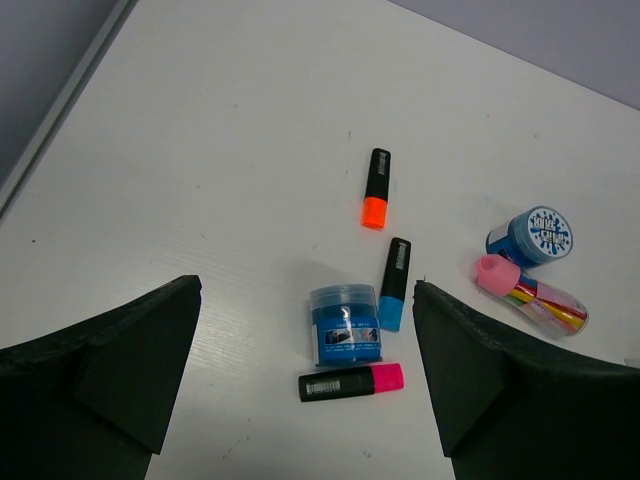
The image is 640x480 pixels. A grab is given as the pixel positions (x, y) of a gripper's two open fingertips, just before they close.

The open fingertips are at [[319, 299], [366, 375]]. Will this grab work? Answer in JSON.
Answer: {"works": false, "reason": "finger_hits_object"}

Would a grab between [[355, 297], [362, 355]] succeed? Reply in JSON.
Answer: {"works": false, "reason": "too_narrow"}

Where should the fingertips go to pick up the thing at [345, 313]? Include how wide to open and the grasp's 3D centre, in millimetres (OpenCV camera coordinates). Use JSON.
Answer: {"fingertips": [[300, 328], [381, 324]], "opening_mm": 81, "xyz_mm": [21, 79, 375]}

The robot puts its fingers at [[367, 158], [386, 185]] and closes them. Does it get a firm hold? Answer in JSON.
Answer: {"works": false, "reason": "too_narrow"}

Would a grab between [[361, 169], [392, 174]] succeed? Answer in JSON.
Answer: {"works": true}

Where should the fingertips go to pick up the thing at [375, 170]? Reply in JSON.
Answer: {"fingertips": [[356, 183], [393, 193]]}

